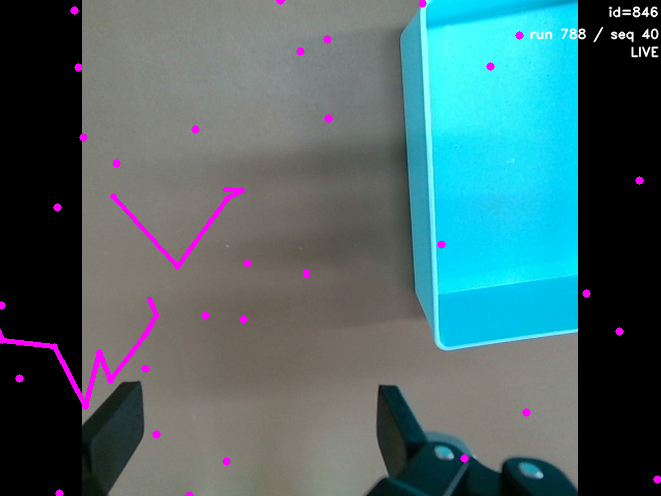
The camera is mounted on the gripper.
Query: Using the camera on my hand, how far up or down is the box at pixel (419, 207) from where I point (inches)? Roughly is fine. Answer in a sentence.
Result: To bring the jaws onto the box at pixel (419, 207) vertically in the wrist view, the gripper should travel 3 inches up.
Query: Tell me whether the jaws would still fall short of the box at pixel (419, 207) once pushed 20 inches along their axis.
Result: nope
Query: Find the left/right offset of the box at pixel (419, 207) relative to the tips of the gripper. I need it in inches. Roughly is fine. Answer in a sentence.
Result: The left/right gap between the gripper fingers and the box at pixel (419, 207) measures 6 inches right.
